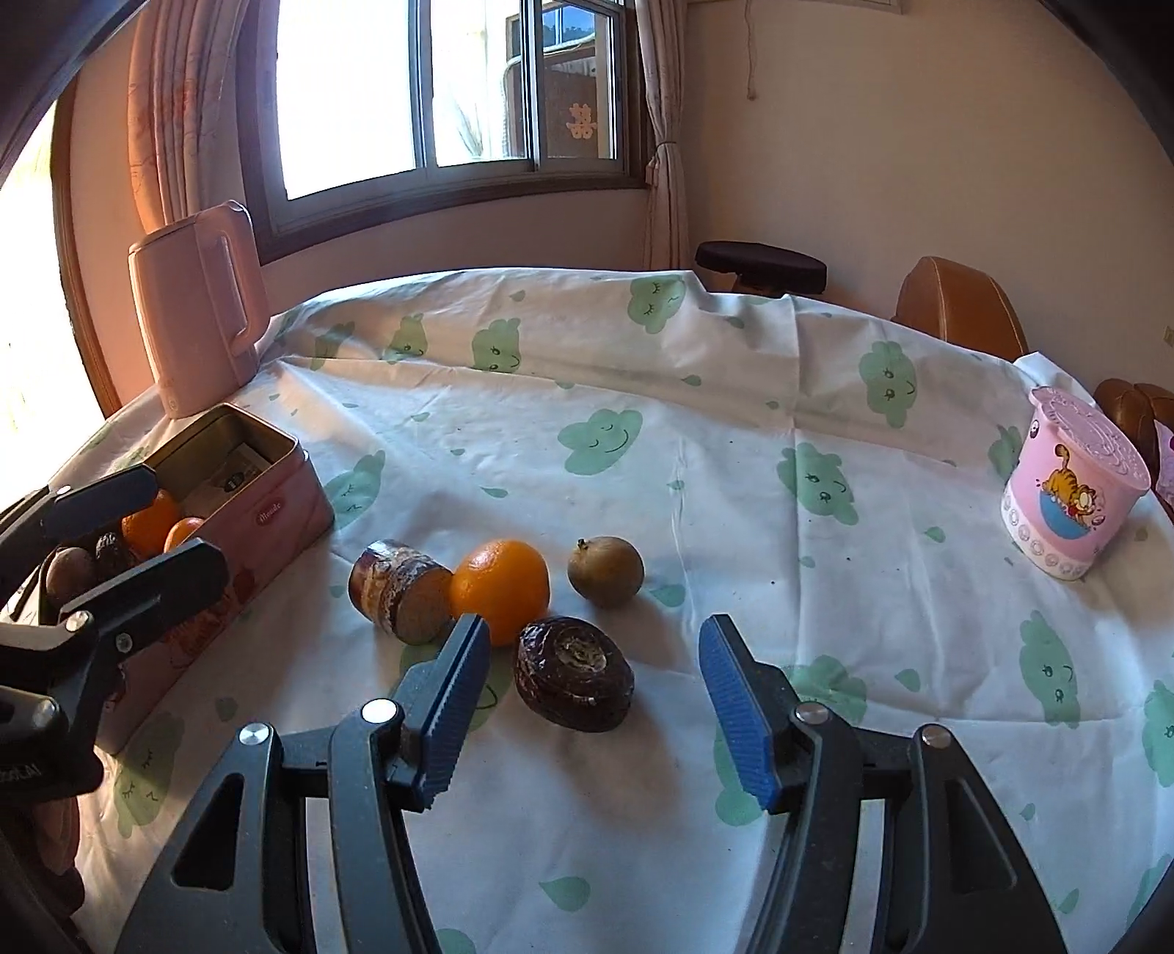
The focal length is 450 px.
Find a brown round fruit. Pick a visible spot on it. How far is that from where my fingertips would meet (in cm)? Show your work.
Where the fingertips would meet: pixel (595, 629), depth ≈ 12.9 cm
Brown round fruit: pixel (606, 571), depth ≈ 16.0 cm
Ahead = object depth - fingertip depth = 16.0 - 12.9 = 3.1 cm
Right of the fingertips ≈ 0.4 cm
Down from the fingertips ≈ -1.3 cm
Total distance = √(ahead² + right² + down²) = √(3.1² + 0.4² + (-1.3)²) = 3.4 cm
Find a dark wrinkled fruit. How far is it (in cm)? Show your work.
Location: (573, 683)
Opposite edges: (515, 662), (634, 686)
Size in pixels = √((634 - 515)² + (686 - 662)²) = 121 px
Physical size ≈ 3.6 cm
Distance from the camera = focal length × physical size / size in pixels = 450 × 3.6 / 121 = 13.4 cm
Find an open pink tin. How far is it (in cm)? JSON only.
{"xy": [294, 470], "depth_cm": 17.9}
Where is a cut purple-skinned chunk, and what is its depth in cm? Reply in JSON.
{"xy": [400, 591], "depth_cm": 14.0}
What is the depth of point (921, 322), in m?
0.98
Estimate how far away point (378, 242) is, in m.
1.05
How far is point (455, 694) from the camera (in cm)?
8.6
